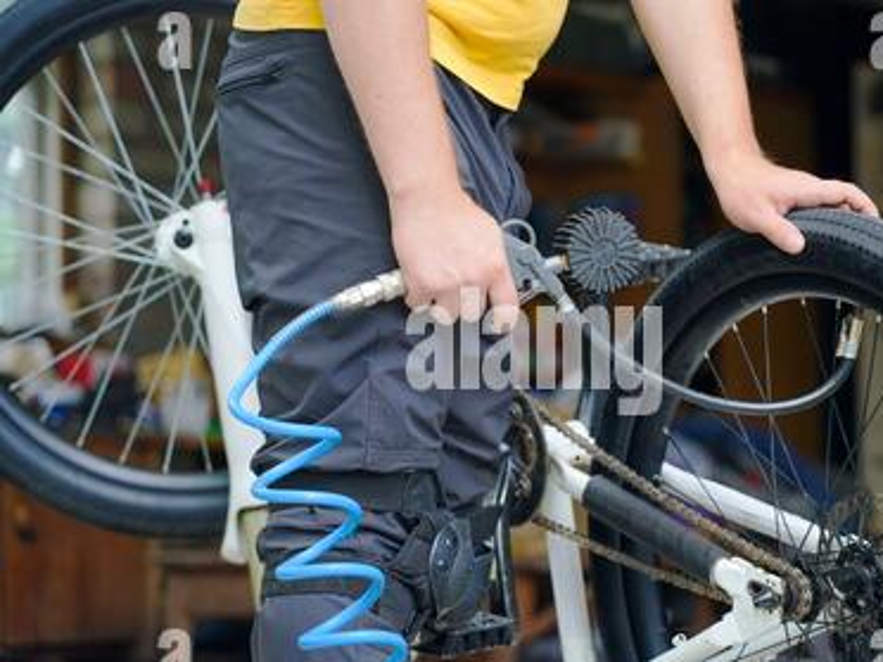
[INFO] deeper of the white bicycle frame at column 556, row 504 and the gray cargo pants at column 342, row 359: white bicycle frame
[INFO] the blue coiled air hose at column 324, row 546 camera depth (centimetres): 256
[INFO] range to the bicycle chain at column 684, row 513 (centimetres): 289
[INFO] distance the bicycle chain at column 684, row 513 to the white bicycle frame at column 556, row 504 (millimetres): 211
